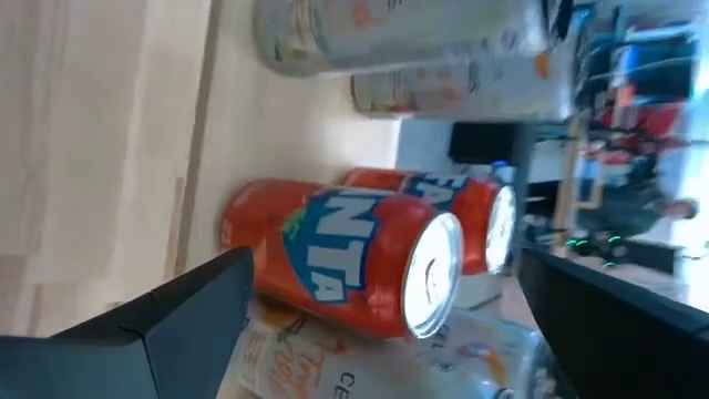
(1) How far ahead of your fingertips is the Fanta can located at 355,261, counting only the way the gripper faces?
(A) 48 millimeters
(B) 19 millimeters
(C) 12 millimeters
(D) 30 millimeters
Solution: (D)
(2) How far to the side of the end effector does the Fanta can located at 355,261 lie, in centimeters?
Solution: left by 1.3 centimeters
